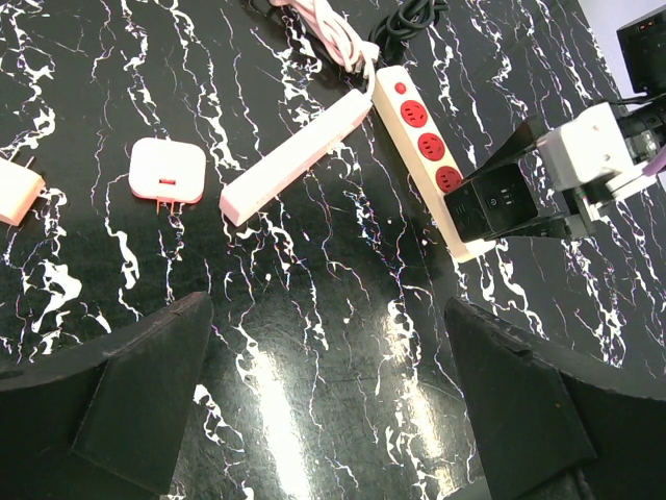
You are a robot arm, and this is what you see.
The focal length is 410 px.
* **claw tip to the small pink adapter at pixel (168, 169) distance:** 28.6 cm
* **claw tip to the pink power strip at pixel (264, 181) distance:** 25.0 cm
* **claw tip to the white power strip at pixel (429, 160) distance:** 36.3 cm
* **claw tip to the plug at pixel (22, 186) distance:** 30.8 cm
